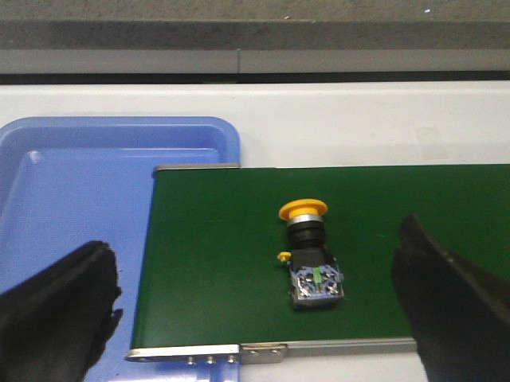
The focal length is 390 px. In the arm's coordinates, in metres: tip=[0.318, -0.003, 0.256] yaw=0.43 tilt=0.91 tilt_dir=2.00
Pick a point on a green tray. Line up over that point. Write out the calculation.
Green tray: at (215, 284)
Going straight down, the gripper lands at: (241, 367)
Error right in the image ~ -0.022 m
Error up in the image ~ 0.052 m
Image right, in the arm's axes = (cos(yaw), sin(yaw)) = (cos(0.43), sin(0.43)) = (0.909, 0.417)
Image up, in the arm's axes = (-sin(yaw), cos(yaw)) = (-0.417, 0.909)
Move = error right * image right + error up * image up = -0.022 * (0.909, 0.417) + 0.052 * (-0.417, 0.909) = (-0.042, 0.038) m
Target = tip + move = (0.318, -0.003) + (-0.042, 0.038) = (0.276, 0.035) m
Distance to move = sqrt((-0.042)**2 + 0.038**2) = 0.057 m
Lined up to begin with (within 0.02 m)? 0.057 >= 0.02, so no
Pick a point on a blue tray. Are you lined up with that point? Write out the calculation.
Blue tray: at (76, 173)
Going straight down, the gripper lands at: (241, 367)
Error right in the image ~ -0.180 m
Error up in the image ~ 0.184 m
Image right, in the arm's axes = (cos(yaw), sin(yaw)) = (cos(0.43), sin(0.43)) = (0.909, 0.417)
Image up, in the arm's axes = (-sin(yaw), cos(yaw)) = (-0.417, 0.909)
Move = error right * image right + error up * image up = -0.180 * (0.909, 0.417) + 0.184 * (-0.417, 0.909) = (-0.240, 0.092) m
Target = tip + move = (0.318, -0.003) + (-0.240, 0.092) = (0.078, 0.089) m
Distance to move = sqrt((-0.240)**2 + 0.092**2) = 0.257 m
Lined up (within 0.02 m)? 0.257 >= 0.02, so no
